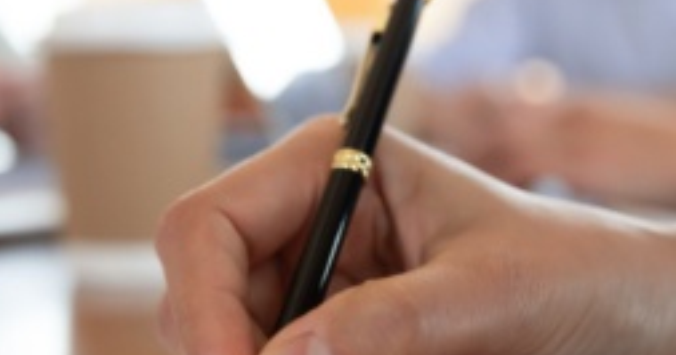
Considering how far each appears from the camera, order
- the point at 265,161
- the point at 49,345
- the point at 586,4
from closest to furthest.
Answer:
the point at 265,161 → the point at 49,345 → the point at 586,4

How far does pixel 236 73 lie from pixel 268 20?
1.6 inches

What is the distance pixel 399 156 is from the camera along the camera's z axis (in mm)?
494

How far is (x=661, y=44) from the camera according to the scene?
234 cm

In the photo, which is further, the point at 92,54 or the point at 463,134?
the point at 463,134

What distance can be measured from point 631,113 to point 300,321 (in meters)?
0.80

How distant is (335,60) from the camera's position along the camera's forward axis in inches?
35.4

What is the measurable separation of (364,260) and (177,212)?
8 centimetres

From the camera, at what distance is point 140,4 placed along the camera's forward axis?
0.87 m

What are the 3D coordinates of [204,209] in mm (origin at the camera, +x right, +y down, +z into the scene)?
(-42, 10, 475)

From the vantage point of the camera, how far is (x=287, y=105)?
0.85 metres

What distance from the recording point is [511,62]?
2394 mm

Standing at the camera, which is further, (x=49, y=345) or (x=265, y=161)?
(x=49, y=345)

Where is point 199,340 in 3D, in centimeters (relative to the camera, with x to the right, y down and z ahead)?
(-4, 5, 43)

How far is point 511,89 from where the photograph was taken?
1.28 metres

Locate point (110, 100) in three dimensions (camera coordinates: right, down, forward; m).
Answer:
(-0.13, -0.04, 0.85)

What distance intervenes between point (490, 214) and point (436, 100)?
32.8 inches

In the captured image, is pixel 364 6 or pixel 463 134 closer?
pixel 463 134

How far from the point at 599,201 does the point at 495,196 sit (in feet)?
2.07

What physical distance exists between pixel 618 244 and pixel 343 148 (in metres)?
0.09

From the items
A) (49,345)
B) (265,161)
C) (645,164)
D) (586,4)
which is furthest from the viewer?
(586,4)

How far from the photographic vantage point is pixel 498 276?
1.44ft

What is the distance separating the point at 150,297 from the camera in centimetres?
82
